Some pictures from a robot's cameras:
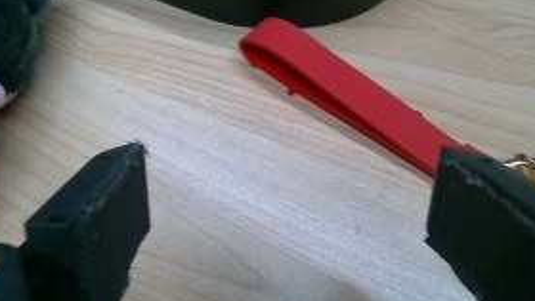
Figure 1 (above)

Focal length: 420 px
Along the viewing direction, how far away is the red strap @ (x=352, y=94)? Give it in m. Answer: 0.152 metres
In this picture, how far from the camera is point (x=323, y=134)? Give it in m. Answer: 0.154 metres
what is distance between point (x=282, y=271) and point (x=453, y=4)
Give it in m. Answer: 0.156 metres
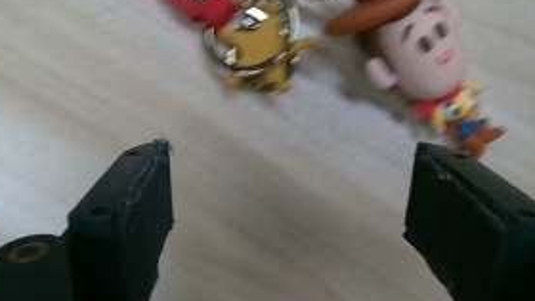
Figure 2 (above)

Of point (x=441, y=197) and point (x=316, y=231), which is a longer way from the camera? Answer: point (x=316, y=231)
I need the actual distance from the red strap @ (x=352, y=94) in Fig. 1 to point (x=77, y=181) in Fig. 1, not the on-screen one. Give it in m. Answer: 0.105 metres
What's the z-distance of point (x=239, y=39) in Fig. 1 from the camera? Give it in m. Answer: 0.179 metres
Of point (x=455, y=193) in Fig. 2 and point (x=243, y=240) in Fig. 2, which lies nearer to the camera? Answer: point (x=455, y=193) in Fig. 2
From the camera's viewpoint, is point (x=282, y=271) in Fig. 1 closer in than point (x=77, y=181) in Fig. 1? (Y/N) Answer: N
